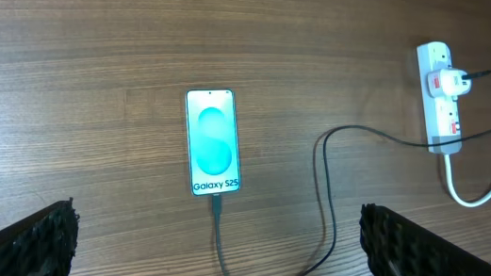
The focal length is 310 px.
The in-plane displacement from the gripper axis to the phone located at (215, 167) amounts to 13 mm to the left and 186 mm down.
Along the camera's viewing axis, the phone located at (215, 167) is 427 mm out.
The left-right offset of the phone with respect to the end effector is 13 mm to the left.
